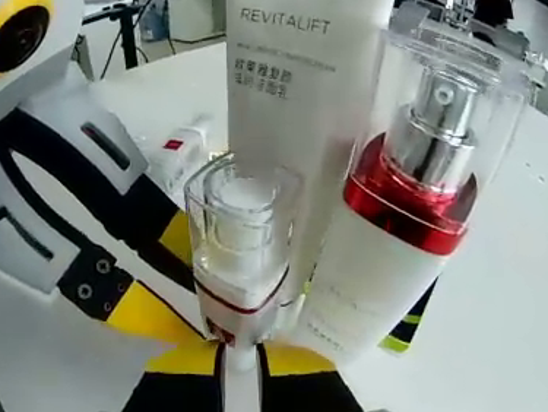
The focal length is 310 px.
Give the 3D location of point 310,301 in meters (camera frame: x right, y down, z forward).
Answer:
(0.015, 0.039, 0.122)

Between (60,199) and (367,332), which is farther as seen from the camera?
(60,199)

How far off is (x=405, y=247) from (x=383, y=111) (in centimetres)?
3.7

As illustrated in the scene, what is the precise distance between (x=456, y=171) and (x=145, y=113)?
38.2 centimetres

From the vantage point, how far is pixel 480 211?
0.276 meters

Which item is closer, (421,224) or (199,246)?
(421,224)

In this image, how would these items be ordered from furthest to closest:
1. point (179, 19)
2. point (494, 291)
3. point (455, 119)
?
point (179, 19)
point (494, 291)
point (455, 119)

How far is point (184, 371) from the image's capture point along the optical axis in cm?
7.9

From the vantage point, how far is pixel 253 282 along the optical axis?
0.093 m

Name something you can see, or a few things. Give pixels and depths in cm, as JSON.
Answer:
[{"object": "tall white Revitalift tube", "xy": [307, 72], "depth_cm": 8.2}, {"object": "red collar", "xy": [423, 190], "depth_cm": 7.3}]

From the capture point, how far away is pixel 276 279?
0.335 feet

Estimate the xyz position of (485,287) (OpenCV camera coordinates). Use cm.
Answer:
(17.7, 6.6, 20.6)

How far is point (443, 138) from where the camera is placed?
0.212 feet

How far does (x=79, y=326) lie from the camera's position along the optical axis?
15.7cm

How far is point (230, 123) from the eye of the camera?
0.111 m

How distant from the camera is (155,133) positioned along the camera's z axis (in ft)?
1.081

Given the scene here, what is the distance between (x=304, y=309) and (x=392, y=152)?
8.1 centimetres

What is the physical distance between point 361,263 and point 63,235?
0.101m
